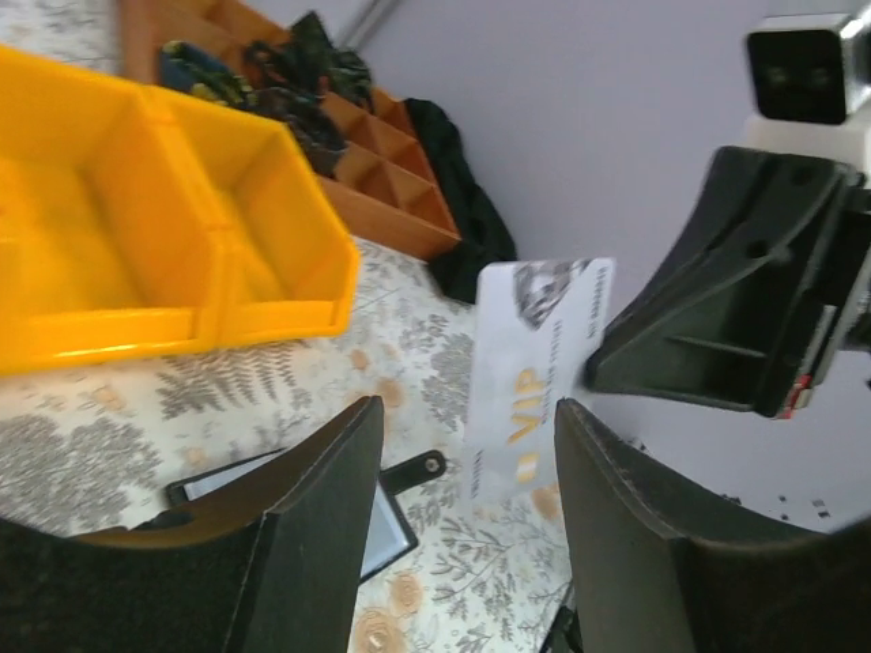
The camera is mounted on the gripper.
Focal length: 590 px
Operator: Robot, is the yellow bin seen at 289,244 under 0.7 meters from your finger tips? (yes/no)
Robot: Yes.
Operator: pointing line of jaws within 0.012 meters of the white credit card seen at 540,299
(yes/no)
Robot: No.
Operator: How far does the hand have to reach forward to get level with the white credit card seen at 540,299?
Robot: Close to 4.6 centimeters.
